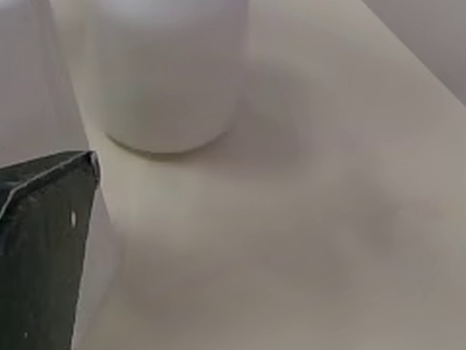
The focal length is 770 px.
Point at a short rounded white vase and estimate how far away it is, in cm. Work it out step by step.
Location: (169, 14)
Edges: (91, 42), (244, 42)
Apparent span = 244 - 91 = 153 px
Physical span ≈ 6.7 cm
Depth = focal length * physical span / apparent span = 770 * 6.7 / 153 = 33.7 cm
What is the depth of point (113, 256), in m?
0.30
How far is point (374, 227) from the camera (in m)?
0.35
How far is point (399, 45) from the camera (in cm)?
45.2
